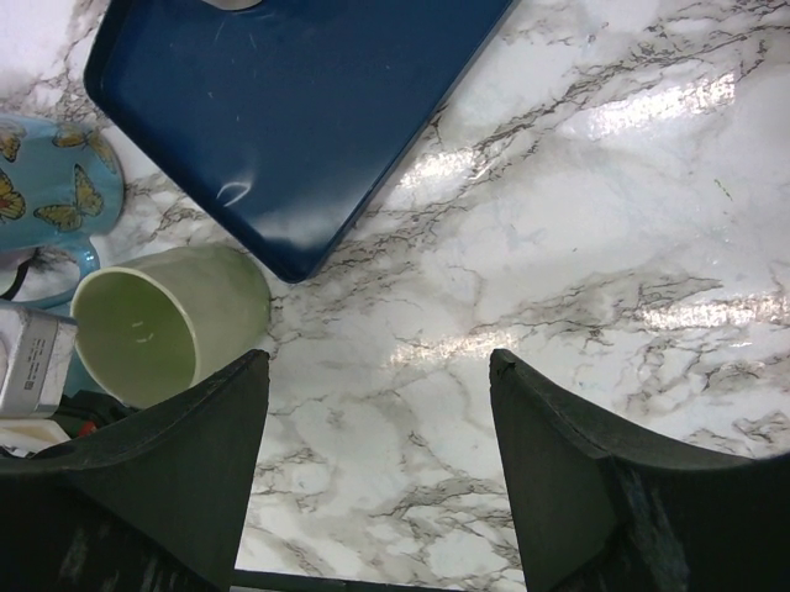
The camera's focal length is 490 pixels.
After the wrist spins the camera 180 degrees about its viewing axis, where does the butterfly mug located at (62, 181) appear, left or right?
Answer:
right
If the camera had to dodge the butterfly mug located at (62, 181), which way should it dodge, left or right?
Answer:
right
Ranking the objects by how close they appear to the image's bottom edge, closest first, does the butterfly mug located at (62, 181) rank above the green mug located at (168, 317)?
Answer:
no
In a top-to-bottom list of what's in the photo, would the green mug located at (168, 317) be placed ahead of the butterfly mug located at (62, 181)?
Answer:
no
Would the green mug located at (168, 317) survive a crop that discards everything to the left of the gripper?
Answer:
no
